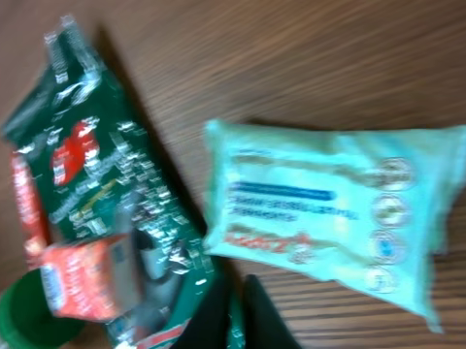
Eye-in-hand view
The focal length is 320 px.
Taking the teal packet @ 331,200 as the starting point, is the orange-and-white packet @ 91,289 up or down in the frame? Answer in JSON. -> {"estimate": "down"}
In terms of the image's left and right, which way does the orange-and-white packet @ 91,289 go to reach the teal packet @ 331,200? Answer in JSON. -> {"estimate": "right"}
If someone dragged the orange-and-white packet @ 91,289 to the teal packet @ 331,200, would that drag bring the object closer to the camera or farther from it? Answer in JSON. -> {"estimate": "closer"}
